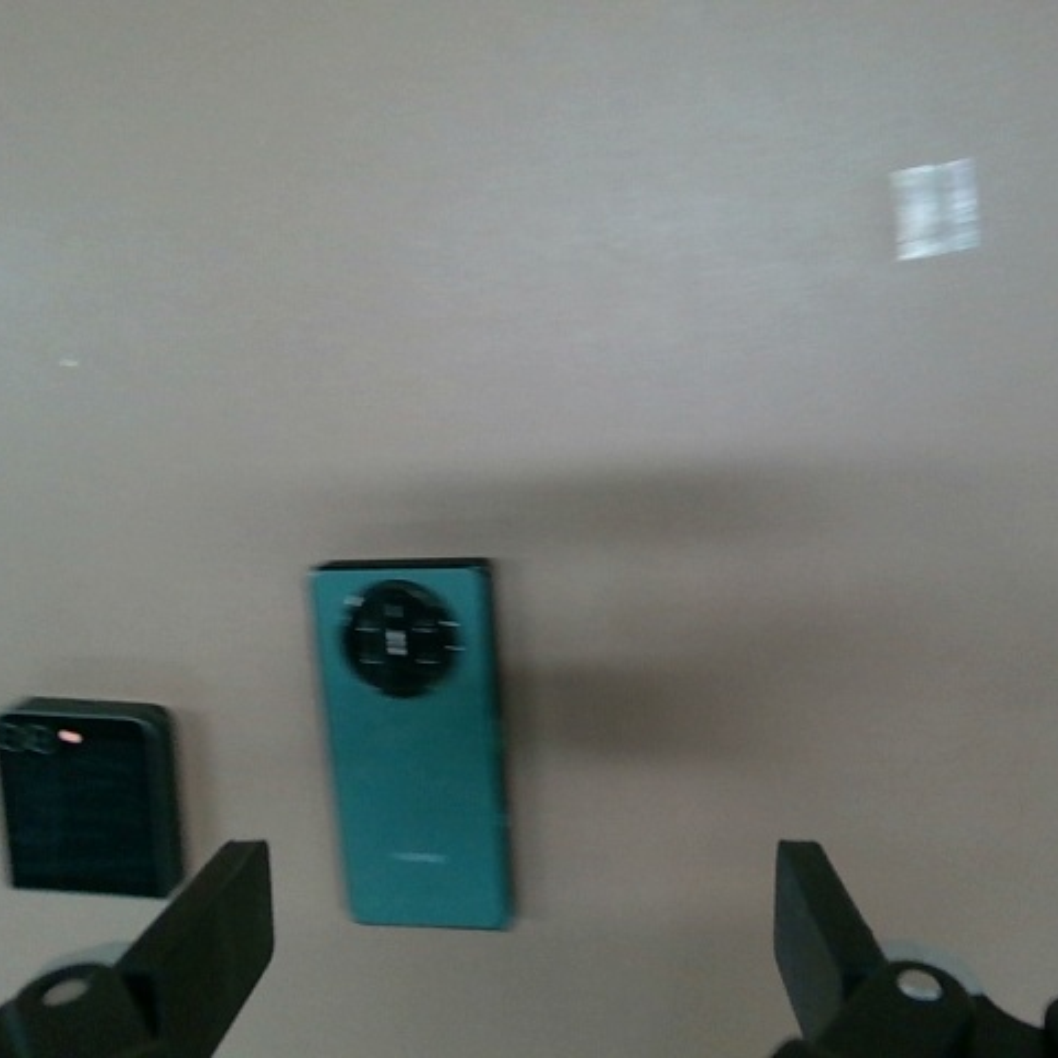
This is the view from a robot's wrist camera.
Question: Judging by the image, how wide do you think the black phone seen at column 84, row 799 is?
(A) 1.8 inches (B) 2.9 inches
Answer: B

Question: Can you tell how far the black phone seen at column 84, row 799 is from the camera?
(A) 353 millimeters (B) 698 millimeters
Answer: A

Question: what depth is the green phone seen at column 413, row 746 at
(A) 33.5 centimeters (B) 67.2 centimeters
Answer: A

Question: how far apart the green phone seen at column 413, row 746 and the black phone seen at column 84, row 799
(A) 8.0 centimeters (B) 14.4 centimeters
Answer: B

